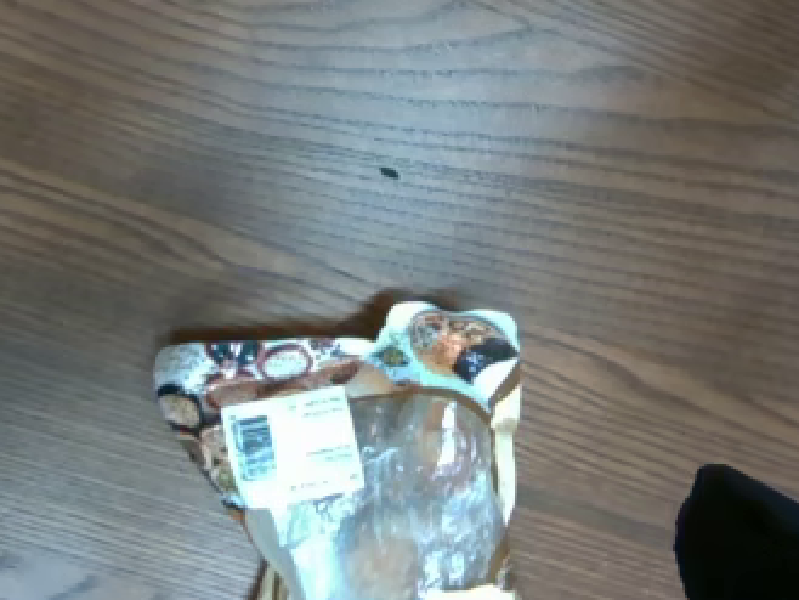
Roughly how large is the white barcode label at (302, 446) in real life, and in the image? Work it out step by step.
Real size ≈ 4.8 cm
Edge pixels: (233, 460), (354, 436)
Size in pixels = √((354 − 233)² + (460 − 436)²) = 123 px
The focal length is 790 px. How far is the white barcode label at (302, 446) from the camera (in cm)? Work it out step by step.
Depth = focal length × real size ÷ size in pixels = 790 × 4.8 ÷ 123 = 30.8 cm
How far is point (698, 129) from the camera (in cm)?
34.8
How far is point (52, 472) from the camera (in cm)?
33.7
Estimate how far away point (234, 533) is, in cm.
34.9
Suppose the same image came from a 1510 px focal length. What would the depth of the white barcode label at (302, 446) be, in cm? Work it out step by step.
Depth = focal length × real size ÷ size in pixels = 1510 × 4.8 ÷ 123 = 58.9 cm
